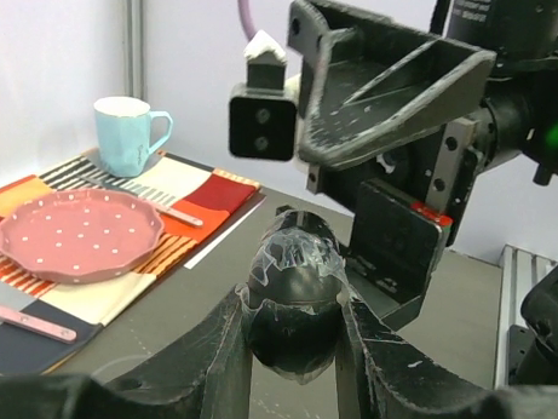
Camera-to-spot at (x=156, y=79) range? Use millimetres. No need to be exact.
908 mm
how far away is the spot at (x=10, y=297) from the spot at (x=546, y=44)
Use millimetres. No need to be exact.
540 mm
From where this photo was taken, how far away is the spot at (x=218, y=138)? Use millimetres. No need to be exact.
900 mm
